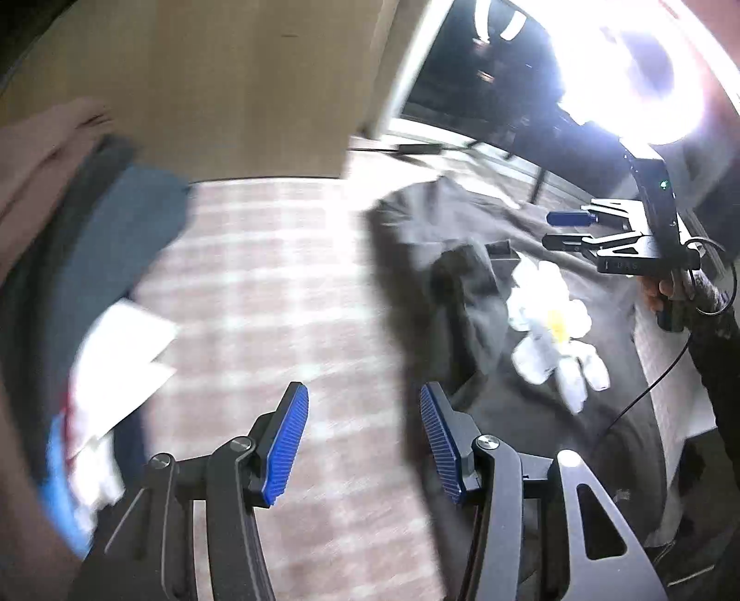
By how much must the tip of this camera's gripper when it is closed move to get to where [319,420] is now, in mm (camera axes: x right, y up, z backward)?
(-32, -37, -46)

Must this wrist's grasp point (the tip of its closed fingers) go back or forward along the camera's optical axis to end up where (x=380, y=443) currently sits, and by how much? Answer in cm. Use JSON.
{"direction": "forward", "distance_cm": 4.9}

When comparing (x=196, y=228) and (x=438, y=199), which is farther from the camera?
(x=438, y=199)

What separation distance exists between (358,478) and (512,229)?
33.6cm

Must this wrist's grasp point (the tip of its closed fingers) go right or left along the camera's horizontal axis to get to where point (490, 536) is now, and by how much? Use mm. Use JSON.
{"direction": "right", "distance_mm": 25}

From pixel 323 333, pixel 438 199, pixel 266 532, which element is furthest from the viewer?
pixel 438 199

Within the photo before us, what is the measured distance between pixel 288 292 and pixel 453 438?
16.3 cm

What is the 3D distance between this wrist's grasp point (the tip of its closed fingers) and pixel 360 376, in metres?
0.068

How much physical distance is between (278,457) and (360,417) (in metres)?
0.116

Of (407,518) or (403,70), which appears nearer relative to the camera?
(407,518)

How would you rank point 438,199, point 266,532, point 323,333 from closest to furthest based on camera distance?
point 266,532 < point 323,333 < point 438,199

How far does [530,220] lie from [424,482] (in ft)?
1.194

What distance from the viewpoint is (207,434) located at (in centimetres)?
14.4

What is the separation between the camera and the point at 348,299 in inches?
8.63

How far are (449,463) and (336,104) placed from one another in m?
0.267

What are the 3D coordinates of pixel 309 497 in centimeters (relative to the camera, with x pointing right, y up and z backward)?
(-3.7, -11.8, -15.1)

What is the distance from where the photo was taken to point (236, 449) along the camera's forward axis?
69mm

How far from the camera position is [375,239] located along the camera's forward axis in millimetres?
254

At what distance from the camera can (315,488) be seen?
155mm

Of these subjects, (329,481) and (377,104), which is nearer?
(329,481)

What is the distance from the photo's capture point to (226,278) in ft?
0.637

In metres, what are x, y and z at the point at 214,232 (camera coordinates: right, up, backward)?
(-0.130, 0.067, -0.208)

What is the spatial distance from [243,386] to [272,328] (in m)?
0.046

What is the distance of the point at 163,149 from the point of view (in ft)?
0.589

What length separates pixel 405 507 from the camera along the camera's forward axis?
162mm

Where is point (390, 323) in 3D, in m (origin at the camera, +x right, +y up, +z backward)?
(0.017, -0.009, -0.220)

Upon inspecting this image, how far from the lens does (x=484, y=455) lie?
6.8 cm
